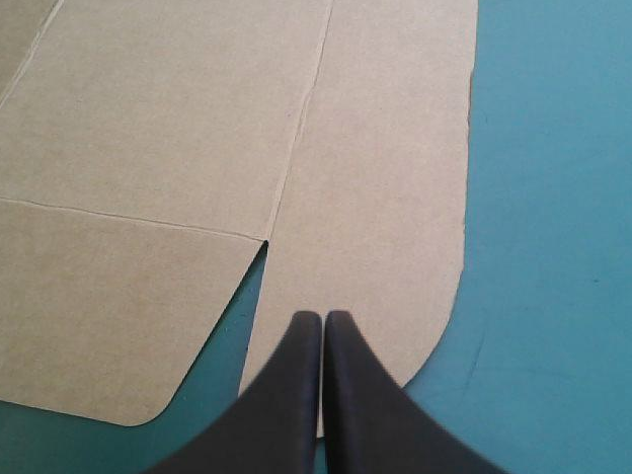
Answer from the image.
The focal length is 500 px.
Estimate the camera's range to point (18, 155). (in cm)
I'd say 27.8 cm.
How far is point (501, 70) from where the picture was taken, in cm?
29.0 cm, roughly.
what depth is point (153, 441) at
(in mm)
It's about 217 mm away.
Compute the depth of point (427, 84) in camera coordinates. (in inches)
Somewhere near 11.3 in.
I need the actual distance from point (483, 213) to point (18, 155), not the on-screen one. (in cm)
approx 25.3 cm
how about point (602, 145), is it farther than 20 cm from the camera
Yep
